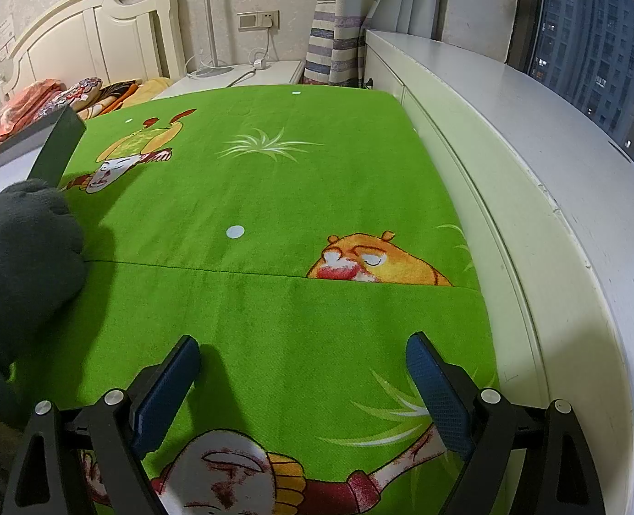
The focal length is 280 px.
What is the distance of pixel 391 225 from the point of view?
159 millimetres

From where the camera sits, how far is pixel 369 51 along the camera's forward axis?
1.635 feet

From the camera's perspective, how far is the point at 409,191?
180 millimetres

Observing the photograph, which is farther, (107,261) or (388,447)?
(107,261)

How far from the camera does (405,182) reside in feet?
0.61

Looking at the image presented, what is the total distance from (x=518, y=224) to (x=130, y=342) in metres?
0.19

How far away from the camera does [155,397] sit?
0.218 feet

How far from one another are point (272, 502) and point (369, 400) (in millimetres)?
56

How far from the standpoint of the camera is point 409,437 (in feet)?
0.30

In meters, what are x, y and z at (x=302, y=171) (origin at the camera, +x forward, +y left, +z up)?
(0.191, 0.010, 0.060)

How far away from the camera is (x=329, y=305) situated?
12.7 cm

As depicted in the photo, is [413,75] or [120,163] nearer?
[120,163]

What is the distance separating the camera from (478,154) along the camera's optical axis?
0.452 feet

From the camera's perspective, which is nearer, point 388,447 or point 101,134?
point 388,447

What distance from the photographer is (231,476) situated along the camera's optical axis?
79 mm

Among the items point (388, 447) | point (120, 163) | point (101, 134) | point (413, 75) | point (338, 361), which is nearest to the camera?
point (388, 447)

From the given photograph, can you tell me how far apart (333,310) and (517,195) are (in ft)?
0.34

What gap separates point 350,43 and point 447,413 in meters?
0.72

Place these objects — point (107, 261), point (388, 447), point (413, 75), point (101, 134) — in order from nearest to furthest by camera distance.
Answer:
point (388, 447), point (107, 261), point (413, 75), point (101, 134)

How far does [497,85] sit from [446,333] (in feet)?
0.89

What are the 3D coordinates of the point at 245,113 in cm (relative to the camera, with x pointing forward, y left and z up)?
(26.0, 7.3, 15.0)

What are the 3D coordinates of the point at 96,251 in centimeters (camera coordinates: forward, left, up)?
(14.3, 14.3, 0.5)

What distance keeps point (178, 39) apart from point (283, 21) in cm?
46.6
